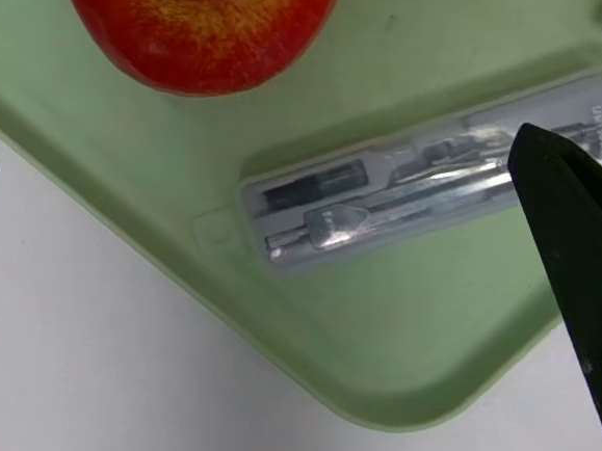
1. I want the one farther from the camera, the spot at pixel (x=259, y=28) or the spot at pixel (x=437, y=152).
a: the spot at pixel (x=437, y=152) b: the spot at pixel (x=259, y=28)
a
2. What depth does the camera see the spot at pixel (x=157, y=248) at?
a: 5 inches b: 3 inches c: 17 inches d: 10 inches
d
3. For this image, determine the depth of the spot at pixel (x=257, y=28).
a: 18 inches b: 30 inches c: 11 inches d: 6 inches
d
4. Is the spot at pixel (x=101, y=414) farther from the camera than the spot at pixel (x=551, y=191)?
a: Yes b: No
a
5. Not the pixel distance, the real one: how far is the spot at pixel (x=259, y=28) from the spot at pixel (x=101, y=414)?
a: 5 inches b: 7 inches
b
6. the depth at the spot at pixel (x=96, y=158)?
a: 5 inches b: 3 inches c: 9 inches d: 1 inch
c
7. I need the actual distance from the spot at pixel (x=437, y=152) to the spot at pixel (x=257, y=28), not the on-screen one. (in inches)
3 inches.
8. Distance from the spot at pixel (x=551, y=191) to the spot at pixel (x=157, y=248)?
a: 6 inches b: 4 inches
a
